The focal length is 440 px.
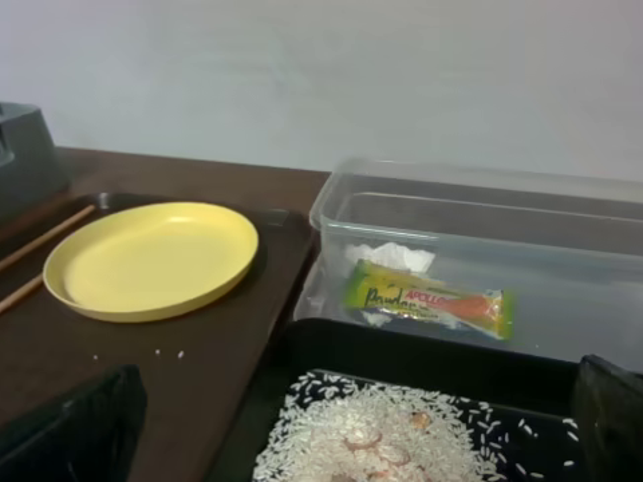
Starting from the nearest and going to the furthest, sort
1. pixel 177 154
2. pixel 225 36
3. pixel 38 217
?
pixel 38 217, pixel 225 36, pixel 177 154

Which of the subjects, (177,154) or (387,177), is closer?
(387,177)

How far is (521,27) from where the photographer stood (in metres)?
0.476

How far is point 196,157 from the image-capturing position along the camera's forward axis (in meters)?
0.670

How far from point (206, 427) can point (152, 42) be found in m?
0.528

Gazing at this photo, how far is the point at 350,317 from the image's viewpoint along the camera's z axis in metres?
0.341

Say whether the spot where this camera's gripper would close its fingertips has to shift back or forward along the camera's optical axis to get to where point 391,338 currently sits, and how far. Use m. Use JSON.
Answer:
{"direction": "forward", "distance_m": 0.194}

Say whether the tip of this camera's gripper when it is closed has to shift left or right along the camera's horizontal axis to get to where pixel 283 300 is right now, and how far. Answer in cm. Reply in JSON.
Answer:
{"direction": "left", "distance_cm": 3.7}

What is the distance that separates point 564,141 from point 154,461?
0.544 metres

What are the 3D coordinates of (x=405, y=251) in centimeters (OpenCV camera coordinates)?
(6.6, 0.8, 33.9)

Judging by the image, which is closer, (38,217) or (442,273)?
(442,273)

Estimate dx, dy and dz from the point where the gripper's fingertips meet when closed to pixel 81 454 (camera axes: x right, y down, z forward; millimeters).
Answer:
(-51, 6, -11)

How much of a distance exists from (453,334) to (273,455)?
15.2cm

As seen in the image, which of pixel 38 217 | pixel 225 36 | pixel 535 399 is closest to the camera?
pixel 535 399

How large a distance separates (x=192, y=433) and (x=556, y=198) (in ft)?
1.128

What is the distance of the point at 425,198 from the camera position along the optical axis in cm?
38.2

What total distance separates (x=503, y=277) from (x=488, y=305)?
0.165 feet

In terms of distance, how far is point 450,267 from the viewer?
0.360 meters

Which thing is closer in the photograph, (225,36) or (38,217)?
(38,217)

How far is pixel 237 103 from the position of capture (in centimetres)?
61.0

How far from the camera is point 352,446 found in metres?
0.252

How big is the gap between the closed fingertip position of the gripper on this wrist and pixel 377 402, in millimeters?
204

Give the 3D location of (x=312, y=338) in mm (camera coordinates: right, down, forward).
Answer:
(-5, 67, 300)

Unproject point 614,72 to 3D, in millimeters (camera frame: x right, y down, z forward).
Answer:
(337, -194, 474)

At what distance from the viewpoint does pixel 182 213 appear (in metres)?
0.485

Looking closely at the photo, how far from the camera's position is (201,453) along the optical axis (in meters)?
0.258

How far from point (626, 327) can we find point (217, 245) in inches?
14.71
